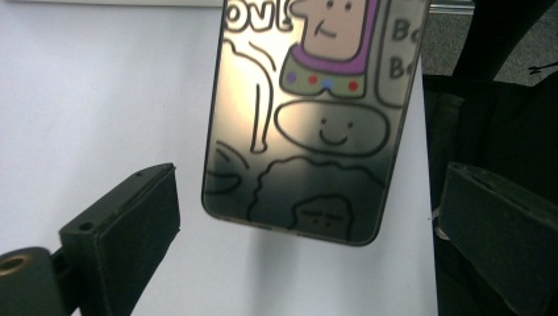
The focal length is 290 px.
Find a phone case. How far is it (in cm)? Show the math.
Position in the image: (316, 58)
Edge pixels: (213, 89), (401, 125)
Apparent span = sqrt((401 - 213)**2 + (125 - 89)**2) = 191 px
Physical span ~ 7.9 cm
Depth = focal length * physical span / apparent span = 290 * 7.9 / 191 = 12.0 cm
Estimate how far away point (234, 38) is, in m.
0.118
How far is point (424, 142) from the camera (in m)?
0.197
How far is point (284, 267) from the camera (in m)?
0.172
